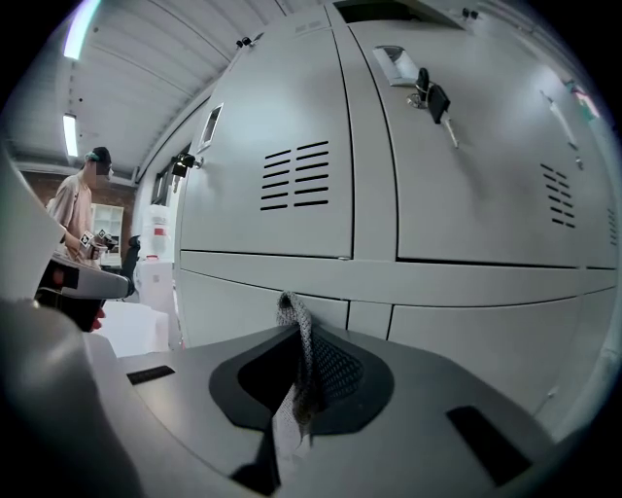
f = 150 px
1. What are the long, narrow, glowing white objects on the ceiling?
Ceiling lights
2. The spot at (x=266, y=157) is how far from the camera? Answer in mm.
Roughly 131 mm
3. How far from the camera would you say the pale grey metal locker doors at (x=282, y=185) is? Answer in mm.
Roughly 124 mm
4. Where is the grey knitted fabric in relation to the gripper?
Between the gripper's jaws
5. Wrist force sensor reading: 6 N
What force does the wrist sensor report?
6 N
6. Could you tell me how far apart the spot at (x=176, y=219) and the spot at (x=301, y=216) really are? Answer in mm.
Roughly 248 mm
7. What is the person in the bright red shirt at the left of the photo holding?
The person's shirt is not bright red but a pale, light colour.
8. how far is the pale grey metal locker doors at (x=282, y=185) from the spot at (x=266, y=157) in real life
Answer in mm.
Roughly 42 mm
